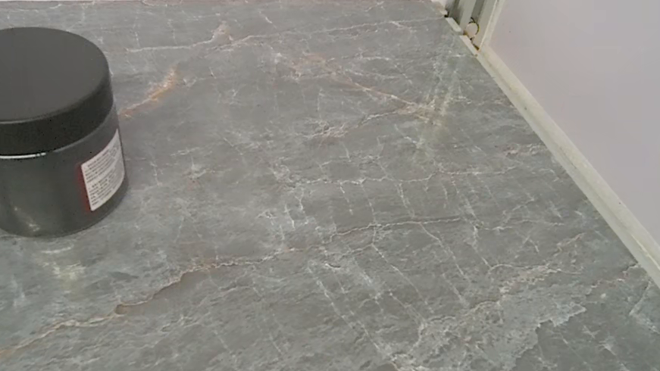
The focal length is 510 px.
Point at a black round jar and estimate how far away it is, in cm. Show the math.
Pixel: (17, 90)
Endpoints: (9, 29), (42, 235)
Span in the image = √((42 - 9)² + (235 - 29)²) = 209 px
True span ≈ 8.7 cm
Distance = focal length · true span / span in the image = 510 · 8.7 / 209 = 21.2 cm
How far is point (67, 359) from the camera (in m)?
0.198
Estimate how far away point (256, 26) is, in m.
0.390
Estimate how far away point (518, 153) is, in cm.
31.0
